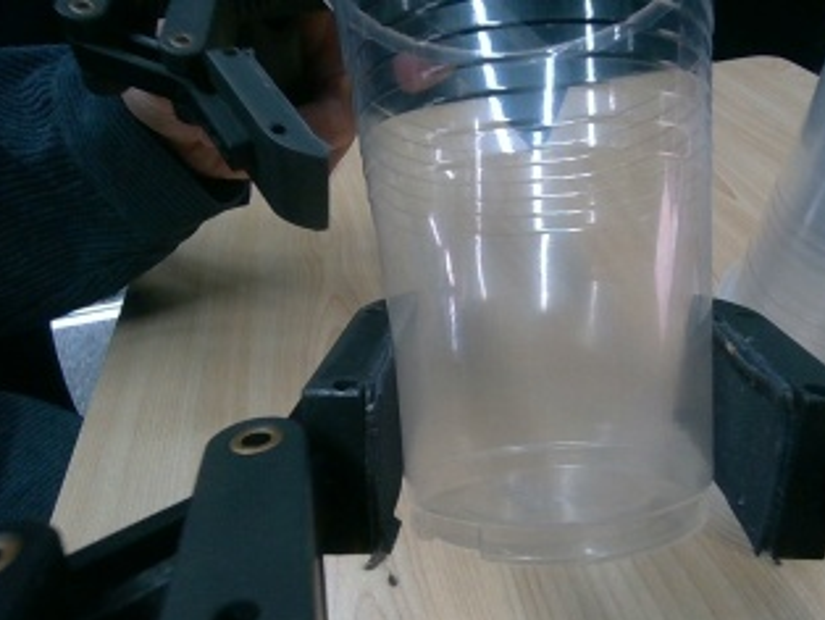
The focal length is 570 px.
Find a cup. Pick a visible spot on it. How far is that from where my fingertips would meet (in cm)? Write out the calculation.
Where the fingertips would meet: at (540, 348), depth ≈ 11.2 cm
Cup: at (532, 101), depth ≈ 7.3 cm
Ahead = object depth − fingertip depth = 7.3 − 11.2 = -3.9 cm
Right of the fingertips ≈ -0.4 cm
Down from the fingertips ≈ -3.4 cm
Straight-line distance = √(ahead² + right² + down²) = √((-3.9)² + (-0.4)² + (-3.4)²) = 5.2 cm
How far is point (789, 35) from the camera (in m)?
1.283
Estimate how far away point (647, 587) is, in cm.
20.7
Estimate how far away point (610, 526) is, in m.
0.080
